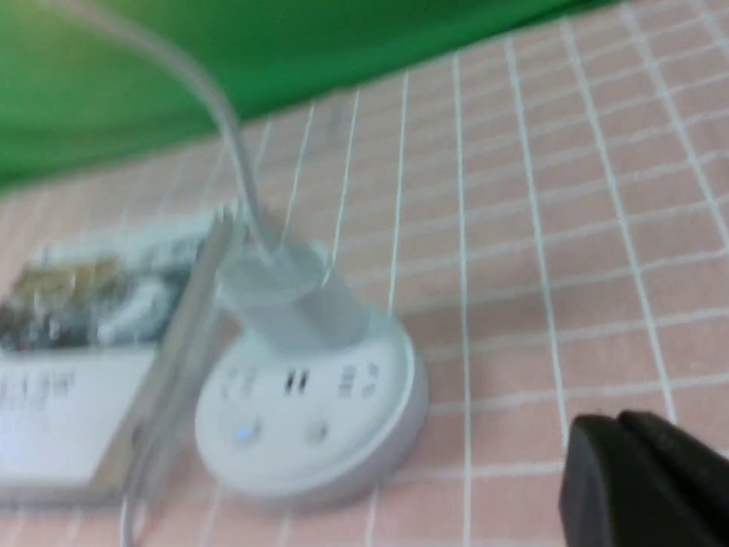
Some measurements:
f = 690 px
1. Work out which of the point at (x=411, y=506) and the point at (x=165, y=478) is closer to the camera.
Closer: the point at (x=411, y=506)
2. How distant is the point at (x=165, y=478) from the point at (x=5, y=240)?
Close to 444 mm.
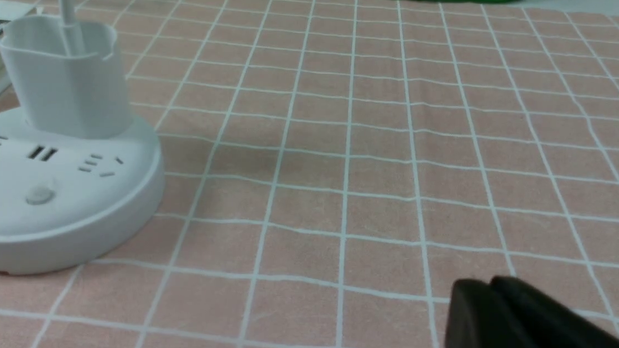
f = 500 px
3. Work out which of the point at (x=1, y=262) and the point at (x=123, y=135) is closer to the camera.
Closer: the point at (x=1, y=262)
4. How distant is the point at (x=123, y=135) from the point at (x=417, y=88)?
Close to 251 mm.
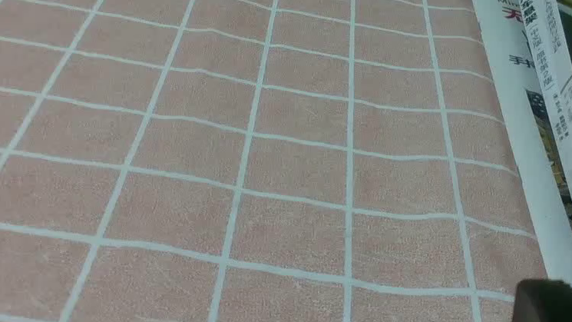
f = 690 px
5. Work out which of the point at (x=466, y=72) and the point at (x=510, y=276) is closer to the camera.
Closer: the point at (x=510, y=276)
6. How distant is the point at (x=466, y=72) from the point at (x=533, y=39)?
Close to 46 mm.
